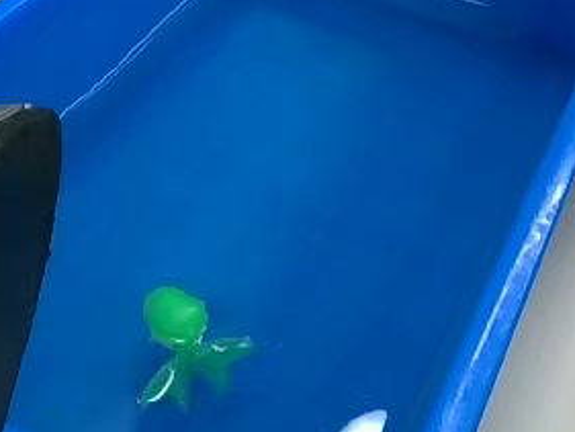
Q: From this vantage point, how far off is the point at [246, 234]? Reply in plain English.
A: Depth: 0.26m.
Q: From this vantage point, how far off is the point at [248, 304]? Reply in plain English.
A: Depth: 0.24m.
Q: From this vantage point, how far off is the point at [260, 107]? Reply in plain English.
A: Depth: 0.31m.
